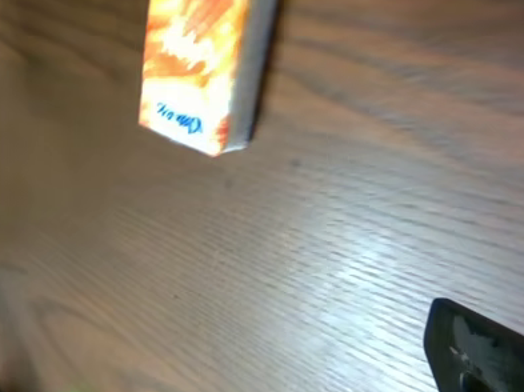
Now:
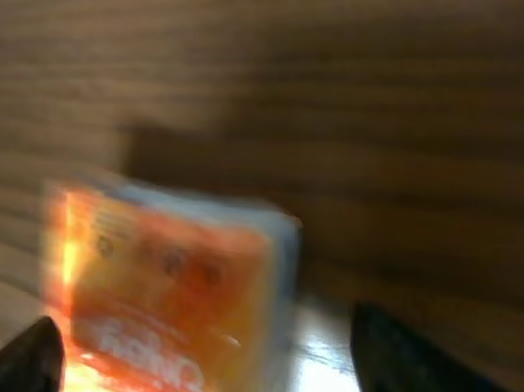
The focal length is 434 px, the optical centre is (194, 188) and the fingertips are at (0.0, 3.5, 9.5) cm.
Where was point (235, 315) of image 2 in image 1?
[230, 12]
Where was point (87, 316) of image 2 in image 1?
[160, 27]
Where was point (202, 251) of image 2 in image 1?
out of view
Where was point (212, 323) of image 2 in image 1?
[219, 18]
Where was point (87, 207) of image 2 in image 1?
out of view
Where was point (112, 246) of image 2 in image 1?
out of view
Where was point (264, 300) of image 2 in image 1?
[245, 5]
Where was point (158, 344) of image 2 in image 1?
[194, 36]
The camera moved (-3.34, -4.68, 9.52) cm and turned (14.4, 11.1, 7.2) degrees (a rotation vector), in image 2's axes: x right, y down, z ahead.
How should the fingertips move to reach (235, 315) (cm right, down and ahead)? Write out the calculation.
In image 1: (230, 12)
Lens distortion: small
Corrected for the turn = (230, 12) rotated by (-14.4, -11.1, -7.2) degrees = (131, 131)
Disparity in y = 131 - 315 = -184 px
Pixels from centre = 131 - 188 = -57 px
Depth = (focal length * move down - pixels from centre * move ahead) / disparity = (434 * (-4.68) - (-57) * 9.52) / (-184) = (-2031.12 - (-542.64)) / (-184) = -1488.48 / (-184) = 8.1 cm
Right of the camera = (x - centre x) * depth / focal length = (235 - 194) * 8.1 / 434 = 0.8 cm
Down from the camera = (y - centre y) * depth / focal length = (315 - 188) * 8.1 / 434 = 2.4 cm
From the fingertips = (right, down, depth) - fingertips = (0.8, 2.4, 8.1) - (0.0, 3.5, 9.5) = (0.8, -1.1, -1.4) cm
Between the fingers? maybe
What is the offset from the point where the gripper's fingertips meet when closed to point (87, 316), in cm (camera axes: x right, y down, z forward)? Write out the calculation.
In image 1: (160, 27)
Lens distortion: small
Corrected for the turn = (160, 27) rotated by (-14.4, -11.1, -7.2) degrees = (64, 150)
Disparity in y = 150 - 316 = -166 px
Pixels from centre = 150 - 188 = -38 px
Depth = (focal length * move down - pixels from centre * move ahead) / disparity = (434 * (-4.68) - (-38) * 9.52) / (-166) = (-2031.12 - (-361.76)) / (-166) = -1669.36 / (-166) = 10.1 cm
Right of the camera = (x - centre x) * depth / focal length = (87 - 194) * 10.1 / 434 = -2.5 cm
Down from the camera = (y - centre y) * depth / focal length = (316 - 188) * 10.1 / 434 = 3.0 cm
From the fingertips = (right, down, depth) - fingertips = (-2.5, 3.0, 10.1) - (0.0, 3.5, 9.5) = (-2.5, -0.5, 0.6) cm
Between the fingers? maybe
